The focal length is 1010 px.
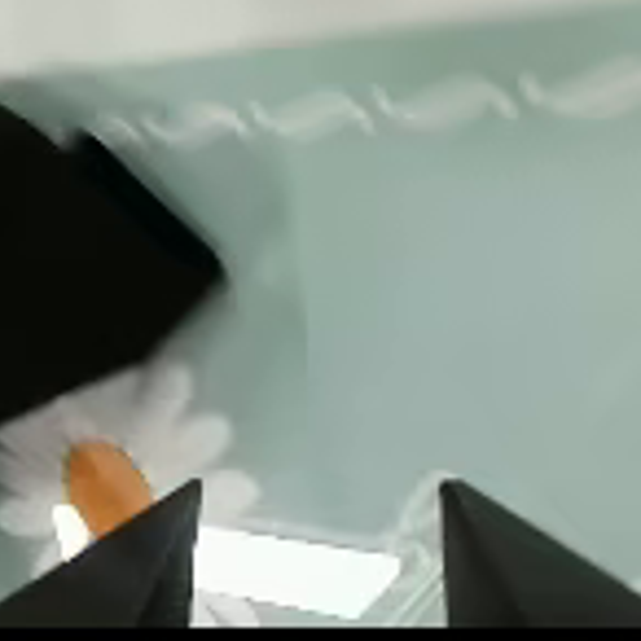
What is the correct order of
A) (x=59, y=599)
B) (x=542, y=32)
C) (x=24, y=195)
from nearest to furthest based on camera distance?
1. (x=59, y=599)
2. (x=542, y=32)
3. (x=24, y=195)

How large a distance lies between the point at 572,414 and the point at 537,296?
0.096 ft

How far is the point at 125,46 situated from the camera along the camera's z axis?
0.27 meters

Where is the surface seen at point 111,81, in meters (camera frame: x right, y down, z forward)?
(-0.058, -0.067, 0.279)

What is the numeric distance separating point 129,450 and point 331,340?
9.3cm

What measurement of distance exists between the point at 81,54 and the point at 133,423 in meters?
0.11

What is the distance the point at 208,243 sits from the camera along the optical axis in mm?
278

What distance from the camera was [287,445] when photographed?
284mm

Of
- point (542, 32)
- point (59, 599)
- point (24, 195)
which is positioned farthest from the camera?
point (24, 195)

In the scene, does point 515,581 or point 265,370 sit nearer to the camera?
point 515,581

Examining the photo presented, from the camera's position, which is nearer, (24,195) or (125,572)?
(125,572)

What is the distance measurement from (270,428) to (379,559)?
0.157 feet

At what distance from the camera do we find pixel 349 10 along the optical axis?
9.26 inches

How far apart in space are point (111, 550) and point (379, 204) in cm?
12.0

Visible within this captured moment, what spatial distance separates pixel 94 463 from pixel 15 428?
43mm

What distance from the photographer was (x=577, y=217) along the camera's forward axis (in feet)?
0.72

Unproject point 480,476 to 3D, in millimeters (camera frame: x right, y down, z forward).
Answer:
(40, 39, 254)

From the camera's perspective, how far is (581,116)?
212 millimetres

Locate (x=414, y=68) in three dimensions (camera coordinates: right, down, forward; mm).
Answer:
(22, -58, 230)

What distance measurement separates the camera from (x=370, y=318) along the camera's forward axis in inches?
10.08

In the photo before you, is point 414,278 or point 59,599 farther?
point 414,278

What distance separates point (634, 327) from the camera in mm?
220

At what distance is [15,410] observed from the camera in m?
0.33
